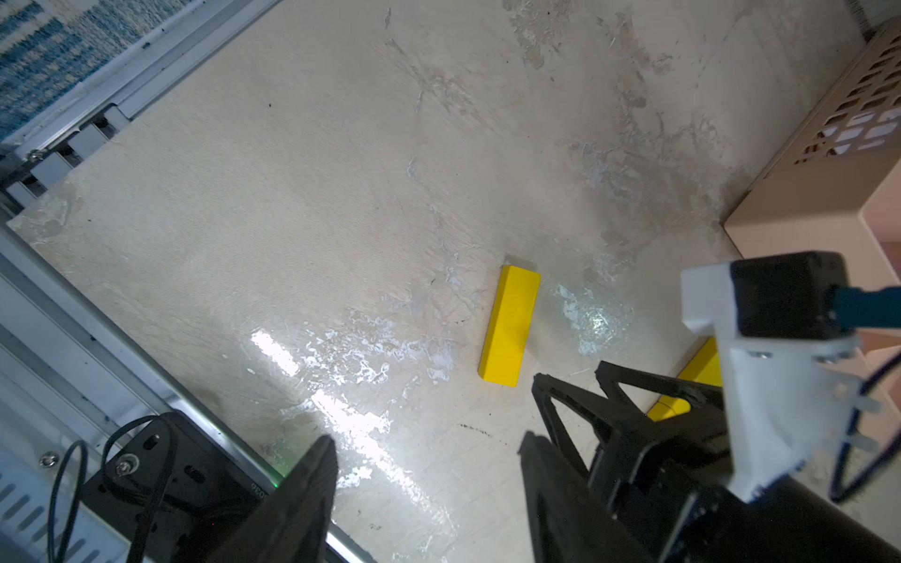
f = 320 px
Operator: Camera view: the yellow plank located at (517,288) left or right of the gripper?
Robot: right
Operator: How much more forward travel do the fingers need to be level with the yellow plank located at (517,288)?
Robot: 16.2cm
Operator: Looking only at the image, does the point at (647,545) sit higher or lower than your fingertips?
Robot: lower
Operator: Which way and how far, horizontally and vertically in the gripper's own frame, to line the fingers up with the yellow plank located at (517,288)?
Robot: right by 6.3cm, down by 3.7cm
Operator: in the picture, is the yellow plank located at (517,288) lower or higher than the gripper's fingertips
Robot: higher
